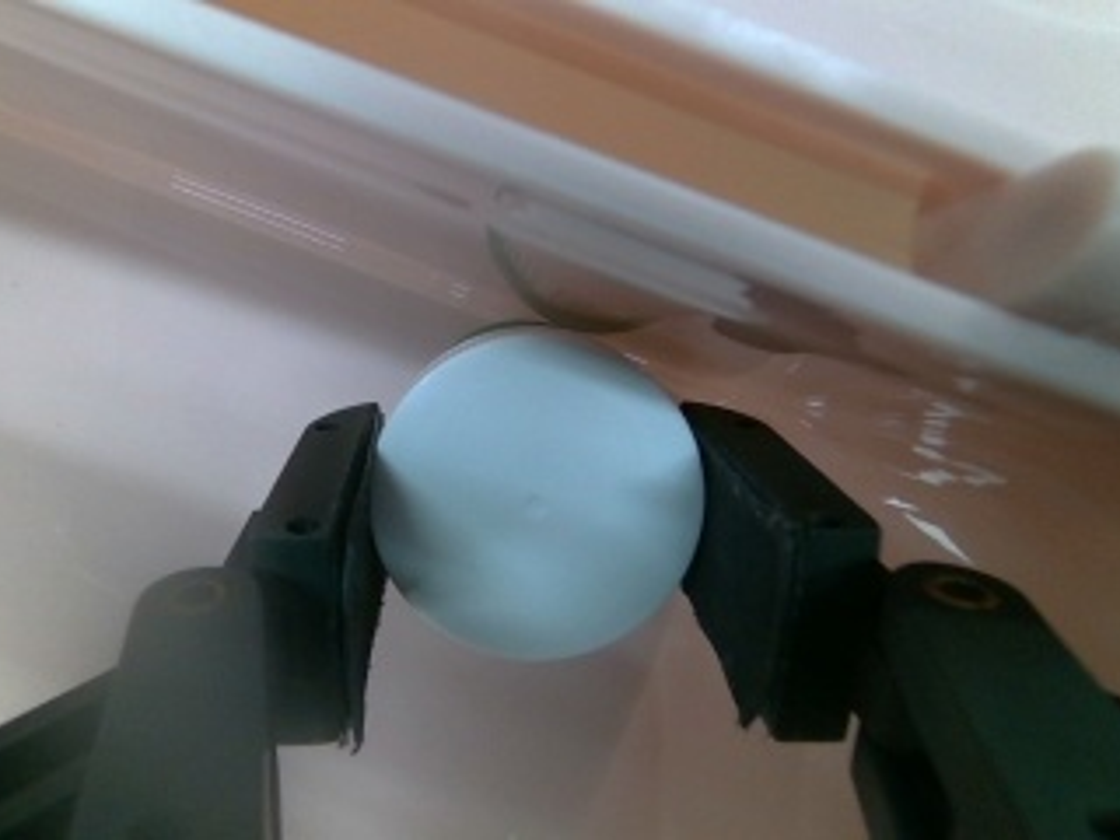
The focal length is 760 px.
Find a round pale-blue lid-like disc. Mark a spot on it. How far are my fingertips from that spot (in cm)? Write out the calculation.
Where the fingertips would meet: at (520, 463), depth: about 11.2 cm
Round pale-blue lid-like disc: at (537, 516), depth: about 8.9 cm
Forward = object depth - fingertip depth = 8.9 - 11.2 = -2.3 cm
Right of the fingertips: about 0.0 cm
Down from the fingertips: about 0.5 cm
Distance = sqrt(forward^2 + right^2 + down^2) = sqrt((-2.3)^2 + 0.0^2 + 0.5^2) = 2.4 cm
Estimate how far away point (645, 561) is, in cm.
9.0
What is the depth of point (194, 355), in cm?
16.9
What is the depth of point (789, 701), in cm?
7.5
